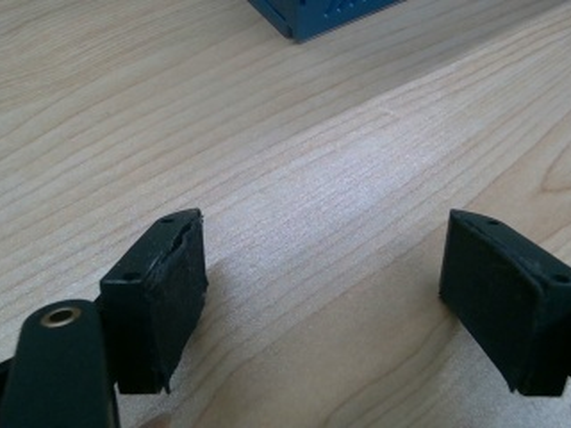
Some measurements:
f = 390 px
Say how far the spot at 49,139 is from the spot at 206,366. Answer in m.
=> About 0.096 m apart.
Say how far the spot at 527,348 is from the spot at 448,164. Answer in m.
=> About 0.074 m apart.
Say how far the spot at 106,50 is from the spot at 500,68. Answer in m.
=> About 0.156 m apart.
Which object lies further away from the lens, the spot at 527,348 or the spot at 106,50?
=> Farther: the spot at 106,50
camera to the spot at 49,139 distance pls
Answer in m.
=> I'd say 0.133 m.
